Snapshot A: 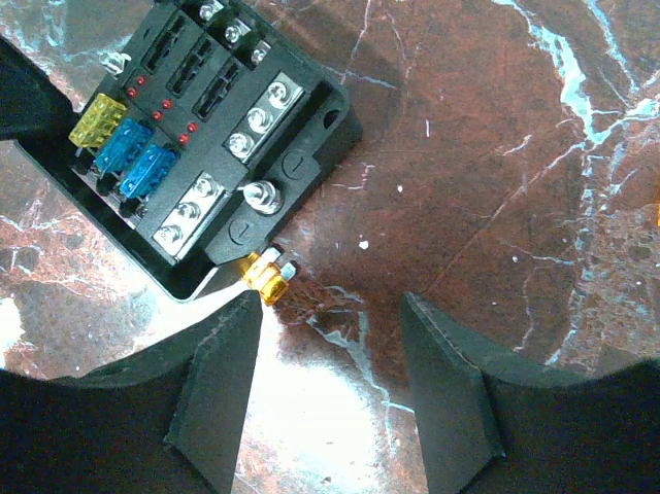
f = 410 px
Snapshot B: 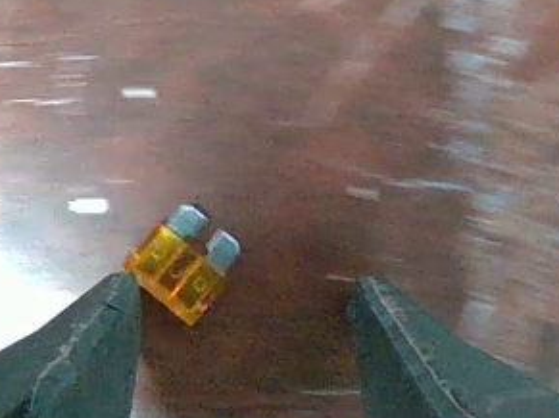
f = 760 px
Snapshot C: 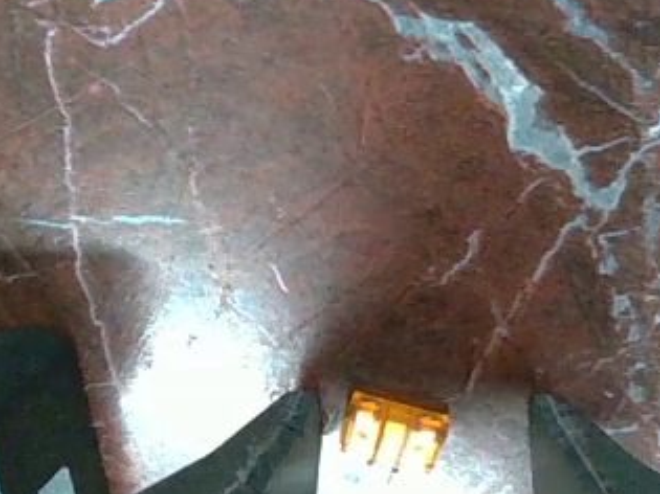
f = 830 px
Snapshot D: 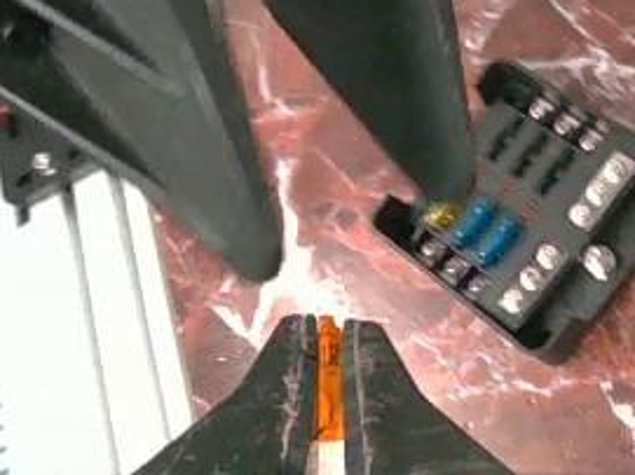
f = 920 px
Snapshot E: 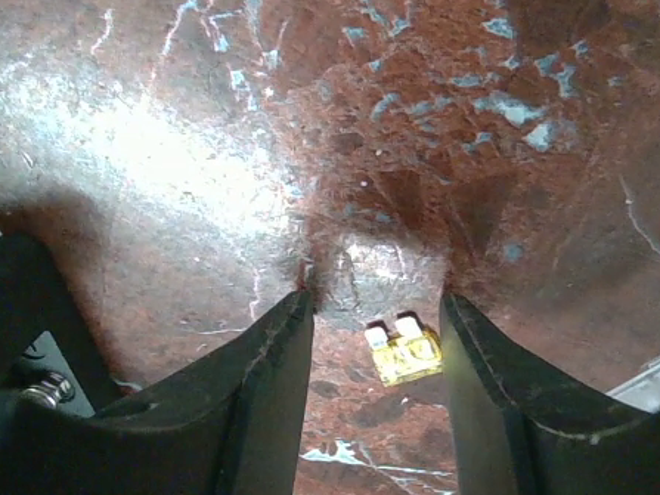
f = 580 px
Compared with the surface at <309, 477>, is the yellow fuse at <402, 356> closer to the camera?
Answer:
yes
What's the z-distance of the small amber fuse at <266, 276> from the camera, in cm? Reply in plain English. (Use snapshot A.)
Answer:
14.5cm, roughly.
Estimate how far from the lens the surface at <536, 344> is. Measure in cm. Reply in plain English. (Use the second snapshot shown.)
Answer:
Around 15.5cm.
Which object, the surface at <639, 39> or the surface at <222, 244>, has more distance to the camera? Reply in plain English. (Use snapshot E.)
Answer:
The farther one is the surface at <222, 244>.
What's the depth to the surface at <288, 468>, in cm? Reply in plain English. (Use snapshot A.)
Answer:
It's roughly 16.7cm from the lens.
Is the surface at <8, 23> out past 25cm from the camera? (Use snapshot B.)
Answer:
no
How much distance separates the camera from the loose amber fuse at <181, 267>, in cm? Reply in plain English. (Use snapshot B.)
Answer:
I'd say 14.9cm.
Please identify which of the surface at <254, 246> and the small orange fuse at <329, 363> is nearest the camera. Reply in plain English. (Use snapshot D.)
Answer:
The small orange fuse at <329, 363> is closer to the camera.
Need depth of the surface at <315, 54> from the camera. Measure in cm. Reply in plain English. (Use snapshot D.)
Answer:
Roughly 21.2cm from the viewpoint.
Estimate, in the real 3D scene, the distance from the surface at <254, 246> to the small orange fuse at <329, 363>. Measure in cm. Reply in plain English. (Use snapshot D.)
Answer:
Around 3.7cm, point to point.
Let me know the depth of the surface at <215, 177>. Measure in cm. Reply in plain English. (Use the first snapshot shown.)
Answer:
It's about 12.9cm away.
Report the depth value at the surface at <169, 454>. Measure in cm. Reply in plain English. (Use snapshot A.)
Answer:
The depth is 6.9cm.
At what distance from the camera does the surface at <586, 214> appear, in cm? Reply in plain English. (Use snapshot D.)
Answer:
32.5cm, roughly.
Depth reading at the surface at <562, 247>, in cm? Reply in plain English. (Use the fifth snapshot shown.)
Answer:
It's 13.4cm away.
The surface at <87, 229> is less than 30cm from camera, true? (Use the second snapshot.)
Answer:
yes
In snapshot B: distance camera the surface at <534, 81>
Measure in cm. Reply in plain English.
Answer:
It's about 15.0cm away.
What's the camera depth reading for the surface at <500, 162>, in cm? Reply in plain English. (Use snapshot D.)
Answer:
Maybe 34.7cm.
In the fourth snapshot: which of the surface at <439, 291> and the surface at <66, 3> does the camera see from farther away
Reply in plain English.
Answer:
The more distant is the surface at <439, 291>.
